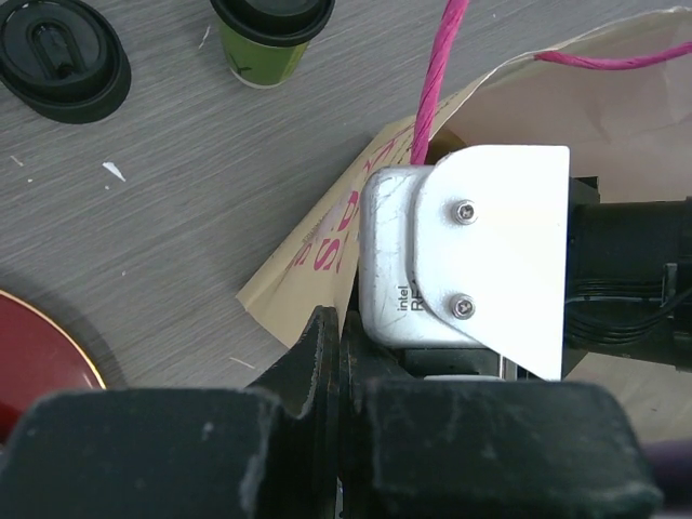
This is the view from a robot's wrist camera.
Operator: Is pixel column 363, row 23 at less than 190mm from the camera? Format: JSON
Robot: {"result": false}
Operator: Does the camera see pixel column 455, row 163 from a shorter distance than pixel column 333, row 105? Format: JSON
Robot: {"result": true}
Operator: What's the z-distance of pixel column 410, row 341 from the camera in millimeters? Format: JSON
Robot: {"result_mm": 92}
Operator: Depth of pixel column 353, row 125 from the viewer in millimeters? Format: JSON
Robot: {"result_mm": 413}
